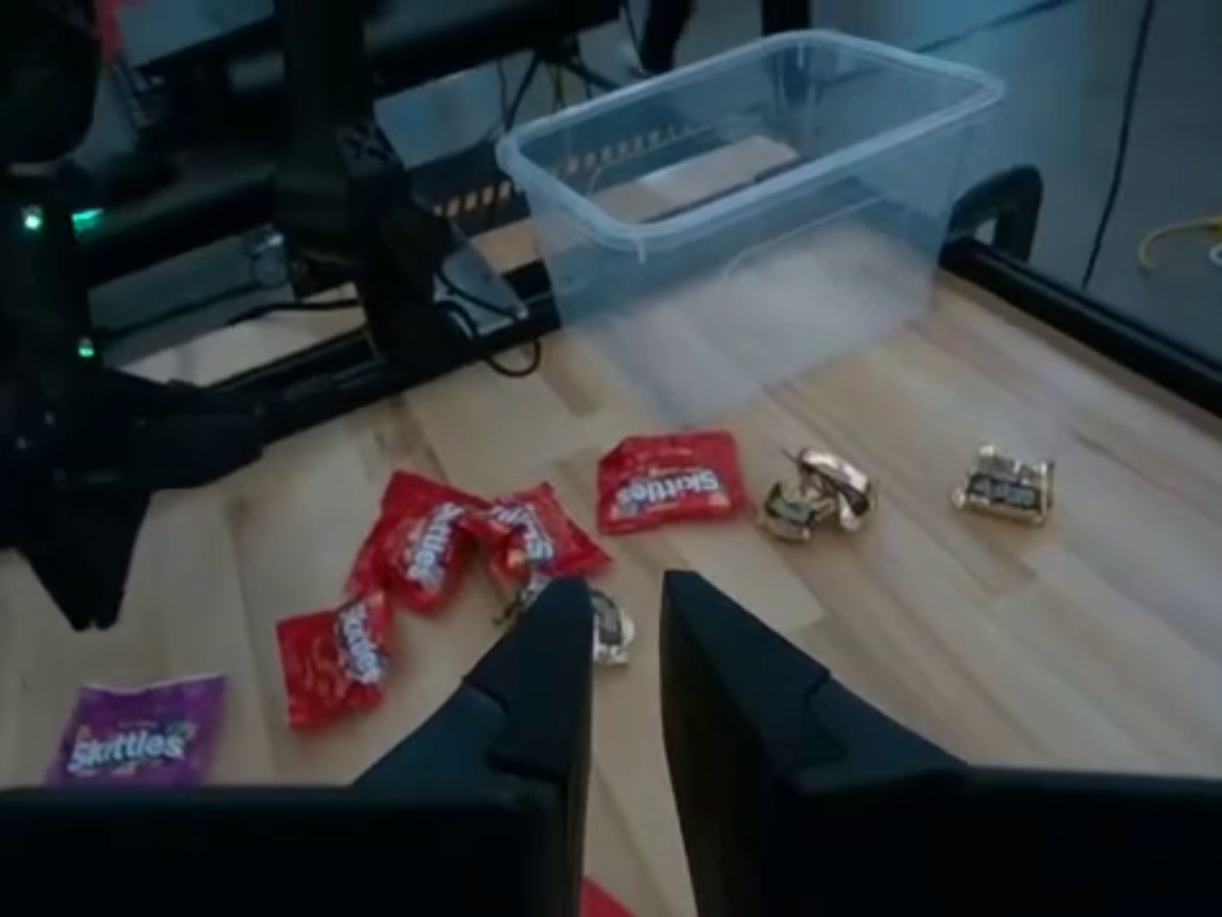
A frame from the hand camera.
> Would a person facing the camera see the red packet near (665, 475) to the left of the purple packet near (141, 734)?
Yes
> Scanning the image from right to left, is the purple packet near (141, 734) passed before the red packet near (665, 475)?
No
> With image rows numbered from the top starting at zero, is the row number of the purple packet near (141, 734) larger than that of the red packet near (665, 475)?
Yes
